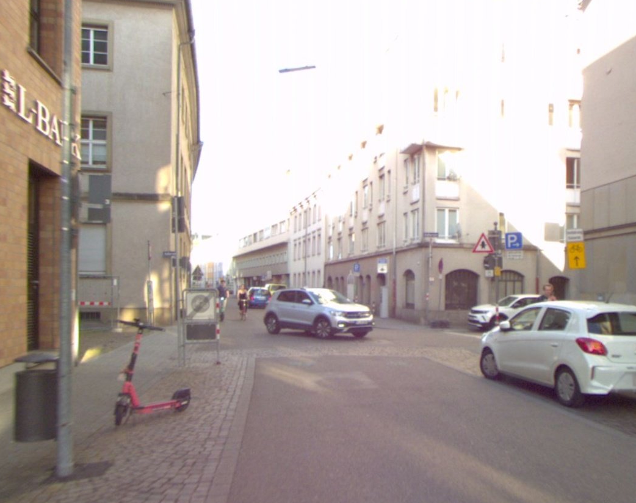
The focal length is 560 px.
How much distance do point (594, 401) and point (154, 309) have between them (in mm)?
16418

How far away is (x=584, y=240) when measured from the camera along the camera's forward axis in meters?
12.5

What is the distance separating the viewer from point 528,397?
28.8ft

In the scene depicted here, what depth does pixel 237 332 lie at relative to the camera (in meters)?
20.6

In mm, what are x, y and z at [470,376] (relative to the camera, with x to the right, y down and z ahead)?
(3194, 2583, 11081)

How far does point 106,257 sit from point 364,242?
54.6 feet

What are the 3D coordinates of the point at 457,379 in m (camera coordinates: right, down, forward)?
(2.76, 2.50, 10.48)

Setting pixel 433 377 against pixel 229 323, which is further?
pixel 229 323

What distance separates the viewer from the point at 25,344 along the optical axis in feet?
28.2

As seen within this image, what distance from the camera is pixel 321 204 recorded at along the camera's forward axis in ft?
160

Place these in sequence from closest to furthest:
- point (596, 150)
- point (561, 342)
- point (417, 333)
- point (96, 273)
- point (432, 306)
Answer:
point (561, 342)
point (596, 150)
point (417, 333)
point (96, 273)
point (432, 306)

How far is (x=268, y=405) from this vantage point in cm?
793

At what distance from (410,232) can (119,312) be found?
1337cm

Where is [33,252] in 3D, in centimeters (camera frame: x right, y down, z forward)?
(-498, 6, 1026)

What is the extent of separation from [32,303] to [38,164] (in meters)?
2.43

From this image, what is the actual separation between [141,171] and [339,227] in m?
19.9

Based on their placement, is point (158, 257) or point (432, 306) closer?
point (158, 257)

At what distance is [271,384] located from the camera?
9778 millimetres

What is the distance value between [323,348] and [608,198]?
7919mm

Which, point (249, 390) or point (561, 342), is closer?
point (561, 342)

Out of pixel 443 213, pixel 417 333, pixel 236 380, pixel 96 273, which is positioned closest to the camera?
pixel 236 380

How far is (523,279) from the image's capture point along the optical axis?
2516cm

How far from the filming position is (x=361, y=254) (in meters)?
35.2
